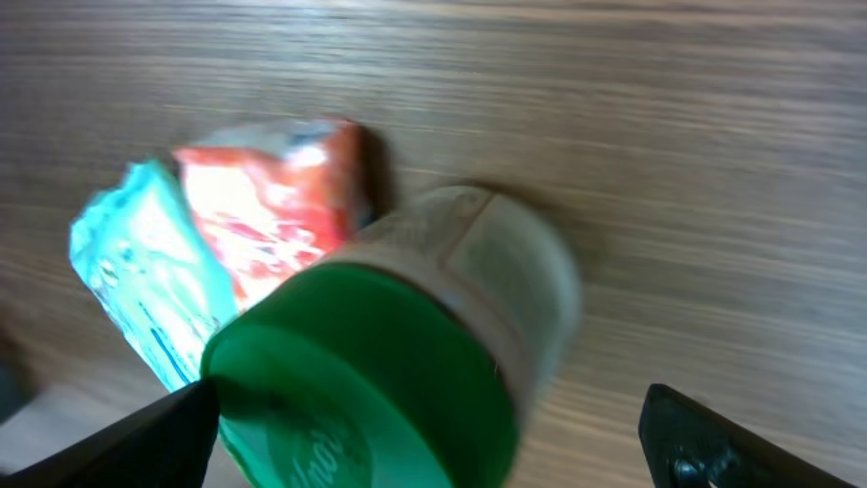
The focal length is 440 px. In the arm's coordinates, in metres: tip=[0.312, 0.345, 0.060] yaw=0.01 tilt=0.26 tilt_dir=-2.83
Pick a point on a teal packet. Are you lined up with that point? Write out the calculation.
Teal packet: pixel (145, 265)
Where the gripper would land: (428, 403)
Offset right in the image ≈ -0.121 m
Offset up in the image ≈ -0.010 m (as if seen from straight overhead; perspective puts the point's pixel above the landing spot)
Image right, in the arm's axes = (cos(yaw), sin(yaw)) = (cos(0.01), sin(0.01)) = (1.000, 0.010)
Image up, in the arm's axes = (-sin(yaw), cos(yaw)) = (-0.010, 1.000)
Move = offset right * image right + offset up * image up = -0.121 * (1.000, 0.010) + (-0.010) * (-0.010, 1.000) = (-0.121, -0.011) m
Target = tip + move = (0.312, 0.345) + (-0.121, -0.011) = (0.191, 0.334) m
Distance to move = sqrt((-0.121)^2 + (-0.011)^2) = 0.121 m
Lined up (within 0.02 m)? 0.121 >= 0.02, so no
